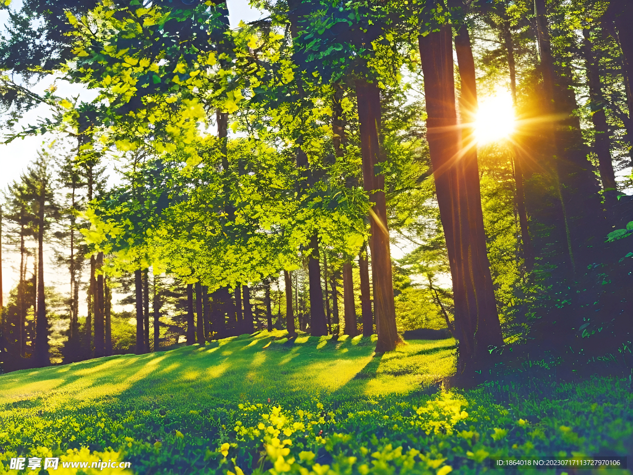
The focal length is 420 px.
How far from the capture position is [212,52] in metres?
6.55

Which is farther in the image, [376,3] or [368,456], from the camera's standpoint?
[376,3]

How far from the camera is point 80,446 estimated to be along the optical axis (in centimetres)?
489

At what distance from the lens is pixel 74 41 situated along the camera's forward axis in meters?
11.6

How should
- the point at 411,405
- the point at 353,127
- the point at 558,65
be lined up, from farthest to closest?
1. the point at 353,127
2. the point at 558,65
3. the point at 411,405

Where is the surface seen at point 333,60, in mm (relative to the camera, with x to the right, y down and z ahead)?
(272, -2839, 6801)

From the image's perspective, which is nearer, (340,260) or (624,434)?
(624,434)

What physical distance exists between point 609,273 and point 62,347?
156ft

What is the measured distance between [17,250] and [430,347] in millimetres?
46753

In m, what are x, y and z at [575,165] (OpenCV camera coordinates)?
(6.51, -1.81, 10.68)

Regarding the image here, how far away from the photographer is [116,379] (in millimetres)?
14367

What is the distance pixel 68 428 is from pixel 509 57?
22940mm

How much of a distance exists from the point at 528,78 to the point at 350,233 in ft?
32.9

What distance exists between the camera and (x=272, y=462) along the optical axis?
3.51 m

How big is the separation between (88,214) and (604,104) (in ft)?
55.3

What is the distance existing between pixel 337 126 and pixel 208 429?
14295 millimetres

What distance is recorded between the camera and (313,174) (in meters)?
14.7

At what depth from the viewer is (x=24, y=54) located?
1281 cm

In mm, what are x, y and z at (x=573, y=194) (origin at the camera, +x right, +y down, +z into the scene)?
(5878, -981, 9688)

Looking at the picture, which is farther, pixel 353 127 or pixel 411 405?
pixel 353 127

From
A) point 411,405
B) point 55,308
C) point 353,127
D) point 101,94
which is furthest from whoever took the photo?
point 55,308

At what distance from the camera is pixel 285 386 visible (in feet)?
33.2

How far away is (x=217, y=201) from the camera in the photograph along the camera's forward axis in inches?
537
